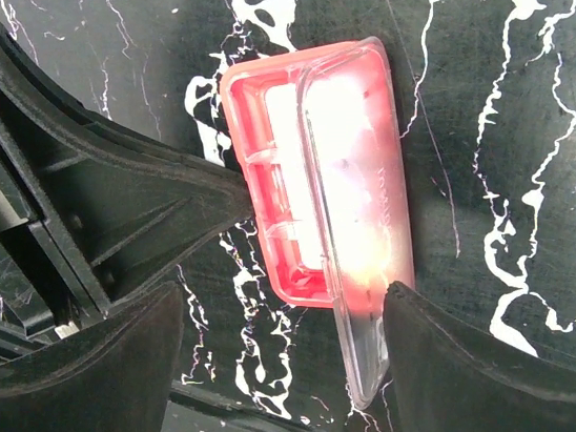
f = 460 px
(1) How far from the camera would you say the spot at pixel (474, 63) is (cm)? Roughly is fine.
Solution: 16 centimeters
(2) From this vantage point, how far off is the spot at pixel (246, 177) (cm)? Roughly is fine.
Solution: 20 centimeters
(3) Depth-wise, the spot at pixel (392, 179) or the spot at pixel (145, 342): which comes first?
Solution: the spot at pixel (145, 342)
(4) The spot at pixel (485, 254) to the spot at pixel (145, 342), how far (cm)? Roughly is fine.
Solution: 15 centimeters
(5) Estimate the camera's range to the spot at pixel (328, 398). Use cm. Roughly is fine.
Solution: 27 centimeters
